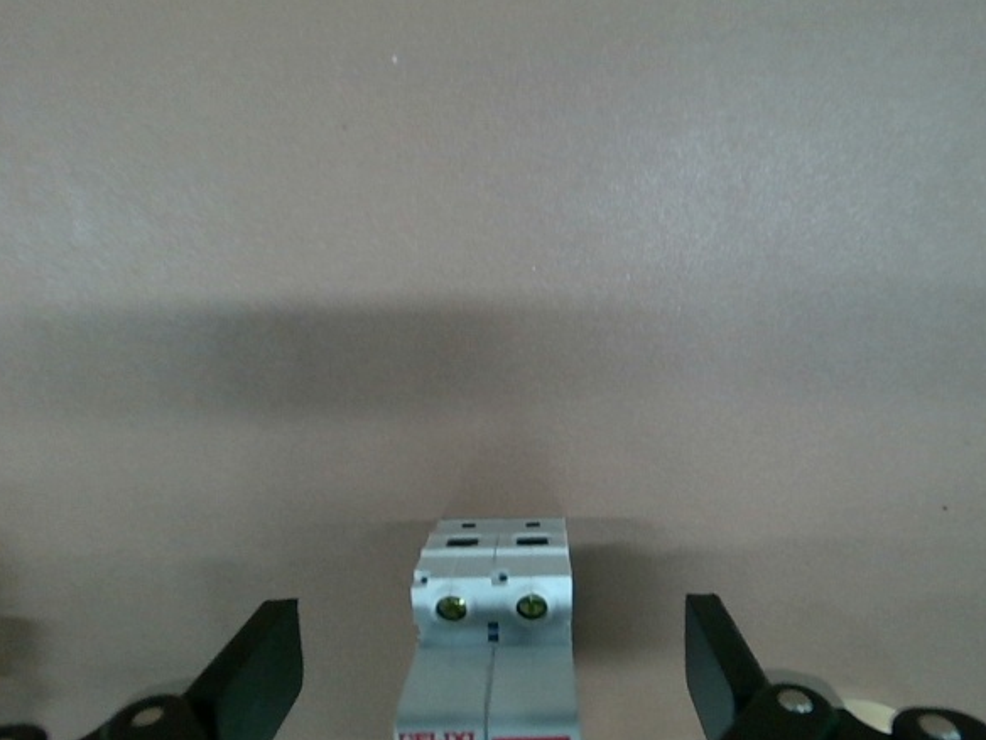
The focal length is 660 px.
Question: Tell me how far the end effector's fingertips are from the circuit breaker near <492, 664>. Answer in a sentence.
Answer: The circuit breaker near <492, 664> sits 0.9 inches from the gripper's fingertips.

